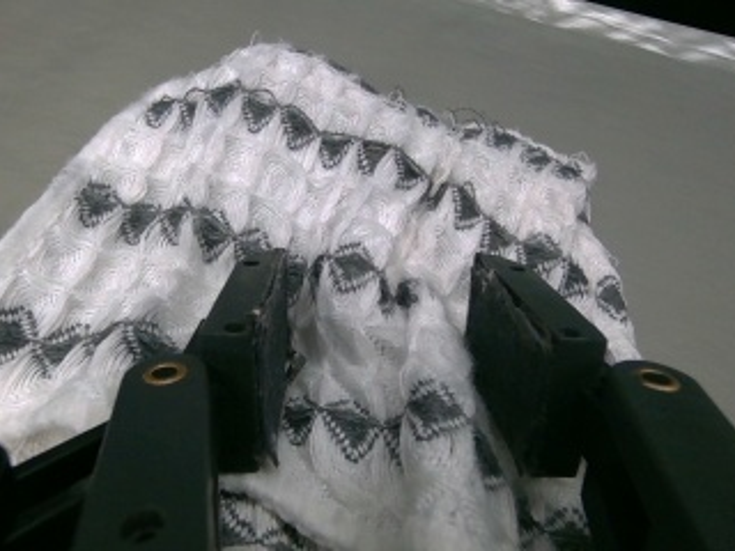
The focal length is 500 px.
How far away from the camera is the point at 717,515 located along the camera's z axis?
5.2 centimetres

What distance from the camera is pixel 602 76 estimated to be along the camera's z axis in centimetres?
55.9

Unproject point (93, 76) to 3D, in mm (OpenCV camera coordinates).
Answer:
(-267, -193, 466)

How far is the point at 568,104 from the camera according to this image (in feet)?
1.72

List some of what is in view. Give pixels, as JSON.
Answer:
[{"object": "cloth", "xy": [334, 193]}]

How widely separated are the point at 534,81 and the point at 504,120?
8.8 centimetres

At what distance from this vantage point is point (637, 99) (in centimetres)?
53.5

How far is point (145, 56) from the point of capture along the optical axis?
500 mm

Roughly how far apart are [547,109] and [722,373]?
290mm

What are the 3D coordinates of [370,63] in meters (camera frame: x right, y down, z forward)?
(0.003, -0.228, 0.535)

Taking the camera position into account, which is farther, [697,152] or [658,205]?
[697,152]

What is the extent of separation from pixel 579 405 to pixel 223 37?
57.7 cm

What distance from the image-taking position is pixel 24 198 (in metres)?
0.36

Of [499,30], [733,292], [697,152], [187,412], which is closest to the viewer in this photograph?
[187,412]

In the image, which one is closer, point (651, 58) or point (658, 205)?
point (658, 205)

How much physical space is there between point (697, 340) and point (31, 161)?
1.716ft

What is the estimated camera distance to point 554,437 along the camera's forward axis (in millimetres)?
82

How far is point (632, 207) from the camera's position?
0.44m
